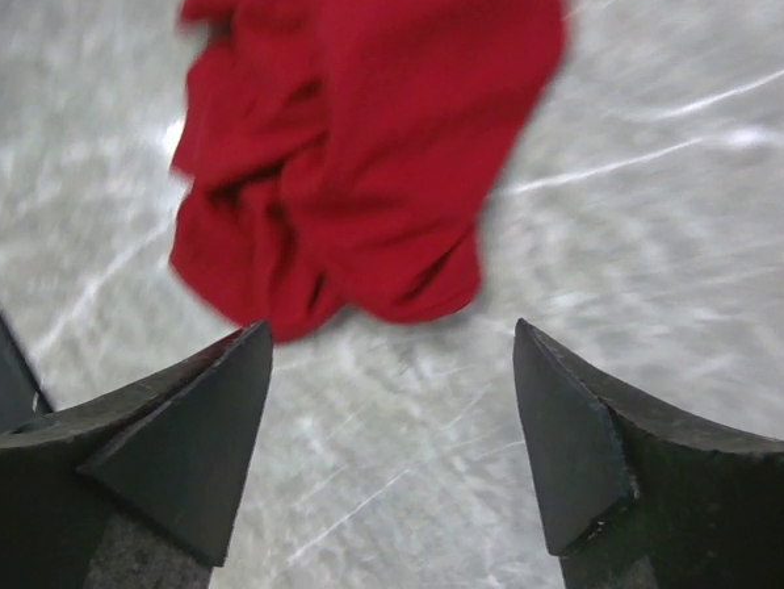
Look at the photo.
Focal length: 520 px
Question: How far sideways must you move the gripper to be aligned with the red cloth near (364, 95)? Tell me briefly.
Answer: Close to 1.7 cm to the left.

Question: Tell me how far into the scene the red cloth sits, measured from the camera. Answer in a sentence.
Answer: It's about 25.0 cm away.

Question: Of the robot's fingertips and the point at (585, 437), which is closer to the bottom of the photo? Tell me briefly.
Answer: The point at (585, 437) is closer to the bottom edge than the robot's fingertips.

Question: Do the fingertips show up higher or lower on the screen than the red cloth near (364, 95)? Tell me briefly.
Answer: The fingertips are lower in the shot.

